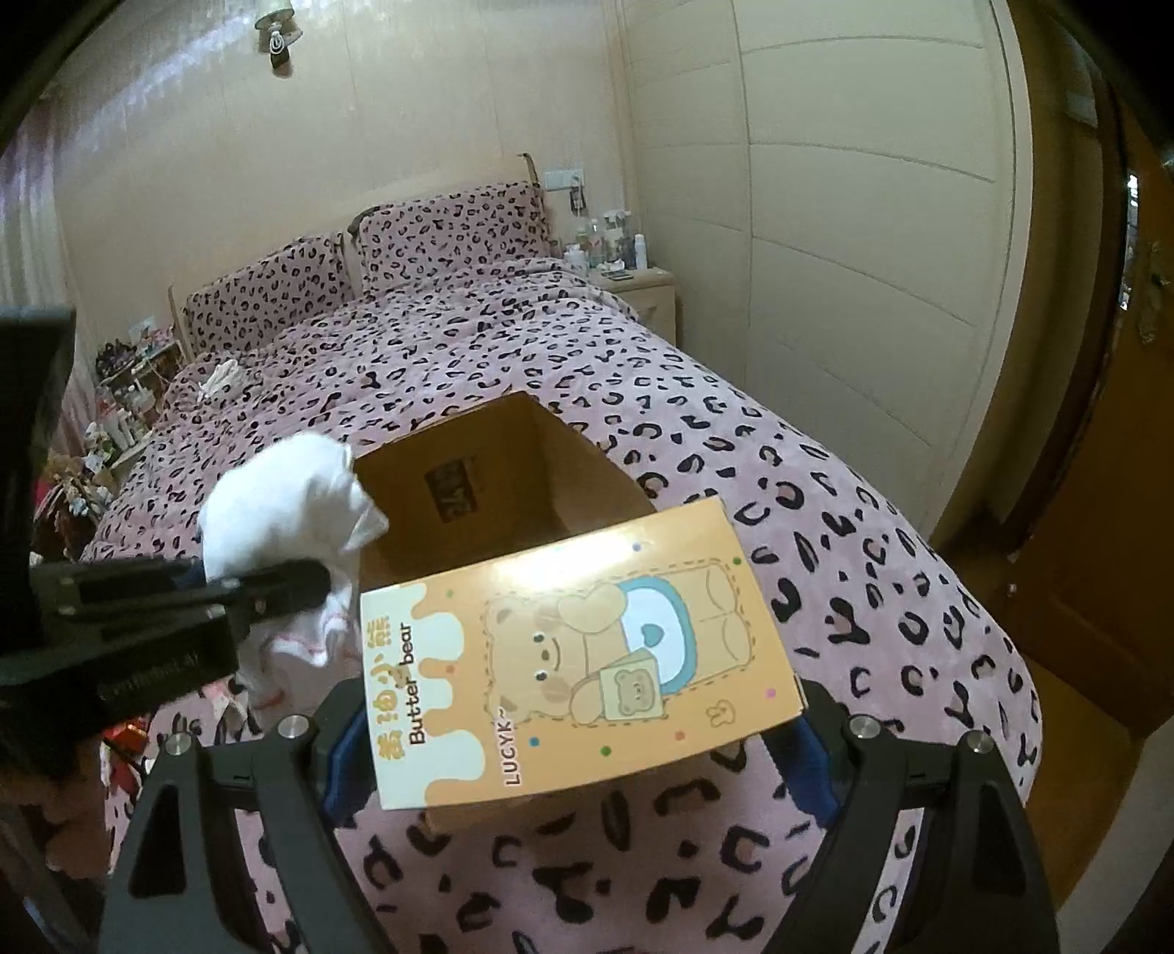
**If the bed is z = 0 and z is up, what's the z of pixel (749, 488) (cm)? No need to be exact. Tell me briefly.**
Measured up from the bed, pixel (749, 488) is at 2 centimeters.

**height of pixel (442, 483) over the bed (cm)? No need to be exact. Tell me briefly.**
Pixel (442, 483) is 14 centimeters above the bed.

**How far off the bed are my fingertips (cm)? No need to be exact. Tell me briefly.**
The tool tip's height over the bed is 21 centimeters.

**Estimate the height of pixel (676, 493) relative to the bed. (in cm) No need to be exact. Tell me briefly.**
Pixel (676, 493) is 2 centimeters above the bed.

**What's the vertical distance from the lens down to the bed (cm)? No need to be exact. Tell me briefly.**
The lens's height over the bed is 33 centimeters.

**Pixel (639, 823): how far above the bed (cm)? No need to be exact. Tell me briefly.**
Pixel (639, 823) is 0 centimeters above the bed.

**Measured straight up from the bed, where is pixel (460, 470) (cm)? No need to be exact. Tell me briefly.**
Measured up from the bed, pixel (460, 470) is at 14 centimeters.

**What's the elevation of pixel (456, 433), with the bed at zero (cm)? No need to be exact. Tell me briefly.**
Relative to the bed, the height of pixel (456, 433) is 17 centimeters.

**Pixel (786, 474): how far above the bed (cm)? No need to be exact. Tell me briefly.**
Relative to the bed, the height of pixel (786, 474) is 2 centimeters.

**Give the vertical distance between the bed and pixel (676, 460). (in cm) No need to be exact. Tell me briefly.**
Relative to the bed, the height of pixel (676, 460) is 2 centimeters.

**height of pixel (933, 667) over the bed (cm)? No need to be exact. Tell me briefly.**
Relative to the bed, the height of pixel (933, 667) is 0 centimeters.

